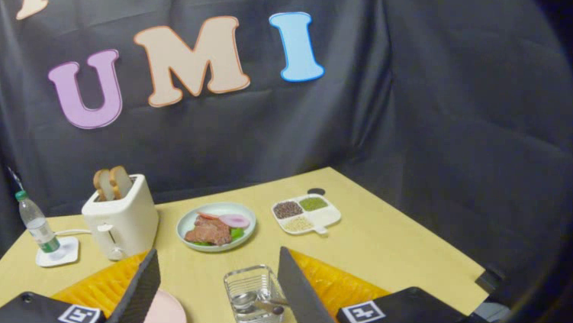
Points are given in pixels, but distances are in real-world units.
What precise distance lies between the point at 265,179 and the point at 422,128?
2.209 feet

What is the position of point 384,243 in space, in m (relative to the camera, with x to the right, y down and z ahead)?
(0.241, 0.215, 0.531)

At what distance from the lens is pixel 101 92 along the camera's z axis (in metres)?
0.65

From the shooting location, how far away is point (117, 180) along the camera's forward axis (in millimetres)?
492

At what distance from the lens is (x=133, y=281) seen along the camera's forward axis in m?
0.09

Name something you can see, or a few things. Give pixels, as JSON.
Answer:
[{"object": "clear wire cutlery holder", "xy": [253, 299]}]

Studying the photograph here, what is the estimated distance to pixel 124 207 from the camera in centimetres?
43.4

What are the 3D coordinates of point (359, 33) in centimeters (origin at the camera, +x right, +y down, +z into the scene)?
(31.7, -54.7, 82.4)

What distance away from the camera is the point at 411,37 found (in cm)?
76.2

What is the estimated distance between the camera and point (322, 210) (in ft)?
2.18

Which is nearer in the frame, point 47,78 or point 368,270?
point 368,270

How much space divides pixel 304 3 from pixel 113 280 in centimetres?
103.6

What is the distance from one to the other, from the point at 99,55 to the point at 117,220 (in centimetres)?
65.6

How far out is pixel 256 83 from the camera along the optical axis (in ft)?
2.73

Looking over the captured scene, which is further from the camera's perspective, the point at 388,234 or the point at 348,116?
the point at 348,116

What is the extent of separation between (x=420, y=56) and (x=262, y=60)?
2.010ft

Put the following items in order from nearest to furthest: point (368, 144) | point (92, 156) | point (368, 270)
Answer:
point (368, 270) → point (92, 156) → point (368, 144)

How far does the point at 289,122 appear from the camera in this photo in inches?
36.08
